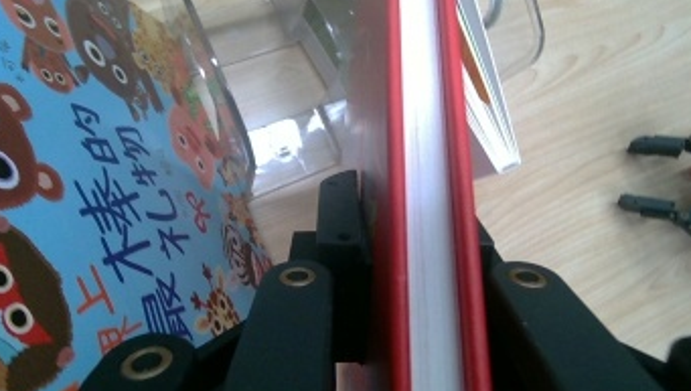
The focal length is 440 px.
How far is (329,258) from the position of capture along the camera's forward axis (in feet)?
0.28

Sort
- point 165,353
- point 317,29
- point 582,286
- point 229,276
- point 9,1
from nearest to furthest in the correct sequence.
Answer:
point 165,353 → point 9,1 → point 229,276 → point 317,29 → point 582,286

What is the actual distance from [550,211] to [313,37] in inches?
9.83

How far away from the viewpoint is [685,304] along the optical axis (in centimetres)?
41.1

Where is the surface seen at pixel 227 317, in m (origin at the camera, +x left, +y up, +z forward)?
(0.057, -0.059, 0.211)

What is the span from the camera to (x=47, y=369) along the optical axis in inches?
4.20

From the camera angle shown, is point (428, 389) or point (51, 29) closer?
point (428, 389)

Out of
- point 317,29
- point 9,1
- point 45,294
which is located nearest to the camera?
point 45,294

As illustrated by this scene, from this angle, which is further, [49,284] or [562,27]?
[562,27]

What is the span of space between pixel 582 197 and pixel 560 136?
0.06 m

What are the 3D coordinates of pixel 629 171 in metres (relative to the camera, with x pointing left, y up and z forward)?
(-0.267, 0.023, 0.415)

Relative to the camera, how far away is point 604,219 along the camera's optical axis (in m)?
0.40

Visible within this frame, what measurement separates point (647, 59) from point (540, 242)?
0.23m

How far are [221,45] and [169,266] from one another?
209 millimetres

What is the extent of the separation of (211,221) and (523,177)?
271mm

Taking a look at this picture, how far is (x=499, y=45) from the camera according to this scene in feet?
0.84

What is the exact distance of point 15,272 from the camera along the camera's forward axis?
0.359ft

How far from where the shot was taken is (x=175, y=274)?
0.595 ft

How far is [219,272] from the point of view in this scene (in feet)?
0.73

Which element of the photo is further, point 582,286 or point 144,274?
point 582,286

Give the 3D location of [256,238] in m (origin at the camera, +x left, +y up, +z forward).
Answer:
(0.062, -0.029, 0.303)

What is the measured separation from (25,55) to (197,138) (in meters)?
0.13

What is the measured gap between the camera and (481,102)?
0.736 ft
